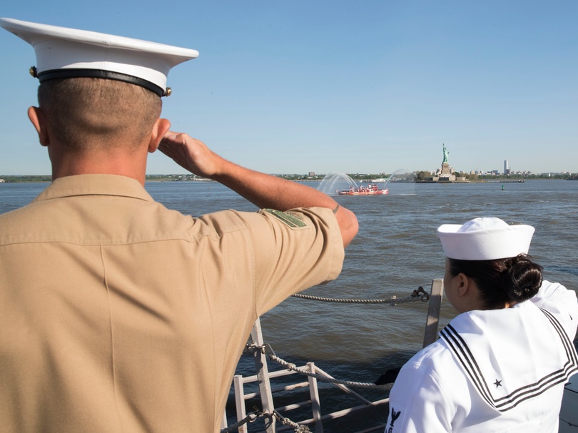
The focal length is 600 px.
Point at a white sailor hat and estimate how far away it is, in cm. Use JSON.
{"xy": [484, 240], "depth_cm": 164.2}
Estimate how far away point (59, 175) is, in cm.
124.6
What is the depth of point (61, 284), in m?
1.13
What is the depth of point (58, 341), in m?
1.12
